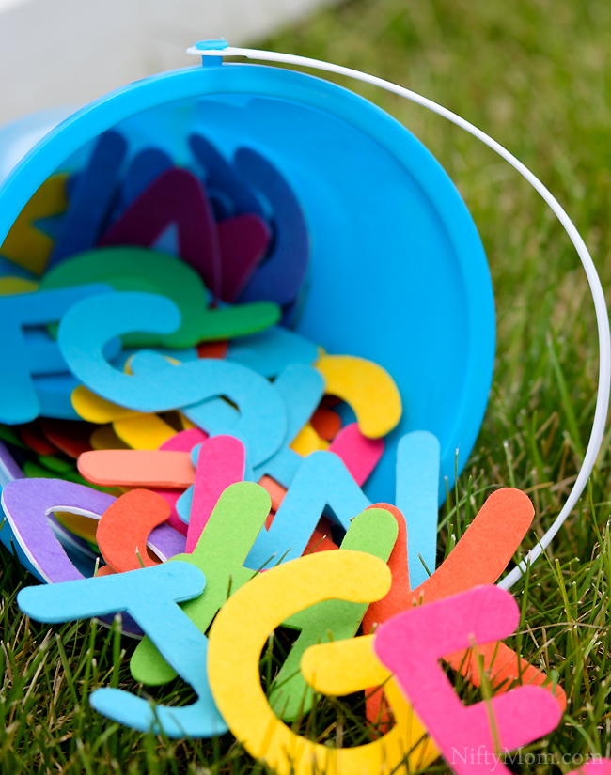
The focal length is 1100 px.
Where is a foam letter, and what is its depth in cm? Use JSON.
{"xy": [157, 623], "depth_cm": 23.3}
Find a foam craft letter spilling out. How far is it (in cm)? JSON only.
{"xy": [165, 285], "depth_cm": 33.1}
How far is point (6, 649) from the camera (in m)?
0.246
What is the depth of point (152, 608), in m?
0.234
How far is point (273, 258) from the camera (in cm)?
33.5
